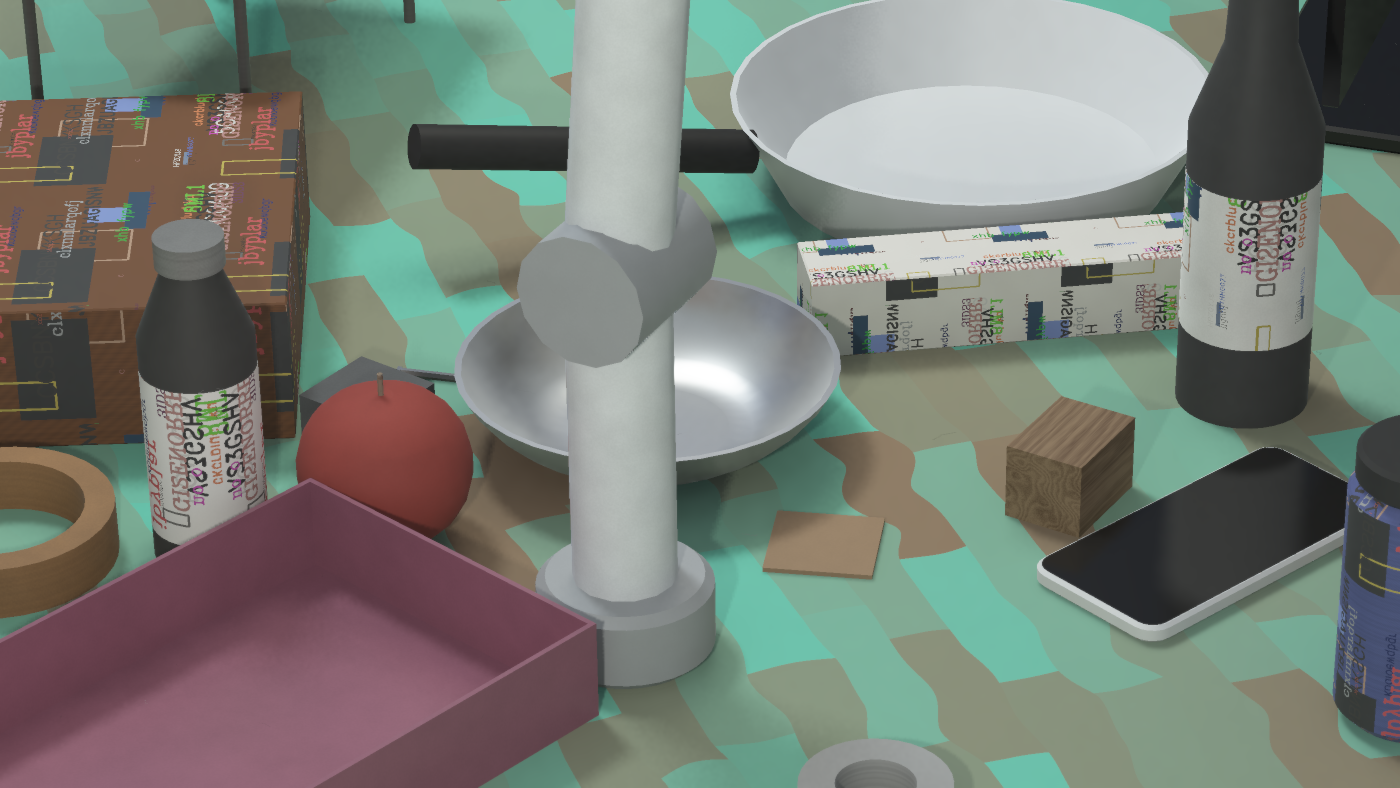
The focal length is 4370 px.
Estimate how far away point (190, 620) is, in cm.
181.7
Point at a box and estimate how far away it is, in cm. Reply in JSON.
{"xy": [994, 283], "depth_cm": 201.2}
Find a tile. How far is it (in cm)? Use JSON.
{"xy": [824, 545], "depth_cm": 187.3}
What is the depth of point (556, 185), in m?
2.173
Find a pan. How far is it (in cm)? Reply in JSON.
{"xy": [926, 118], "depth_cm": 222.4}
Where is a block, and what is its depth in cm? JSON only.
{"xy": [1069, 466], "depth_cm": 186.6}
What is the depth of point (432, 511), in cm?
184.7
